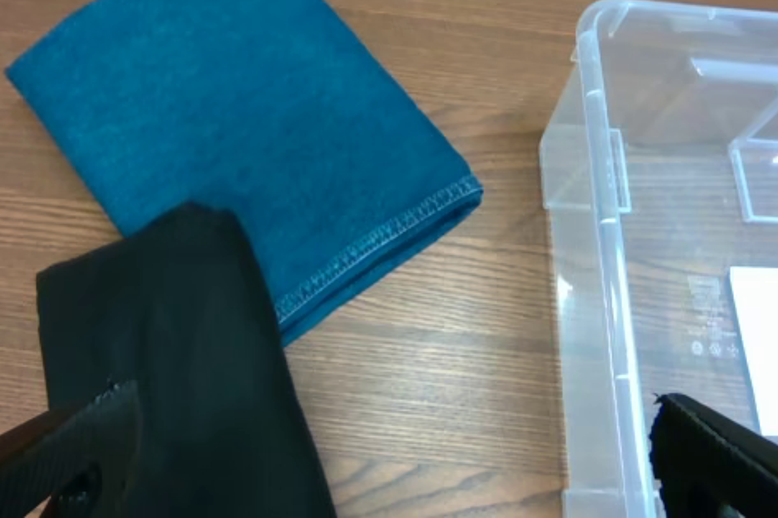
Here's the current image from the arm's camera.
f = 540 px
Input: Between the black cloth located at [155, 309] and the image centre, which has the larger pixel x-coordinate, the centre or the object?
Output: the centre
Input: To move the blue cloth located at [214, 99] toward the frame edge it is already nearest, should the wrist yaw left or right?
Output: right
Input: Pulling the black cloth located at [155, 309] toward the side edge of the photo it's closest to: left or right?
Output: left
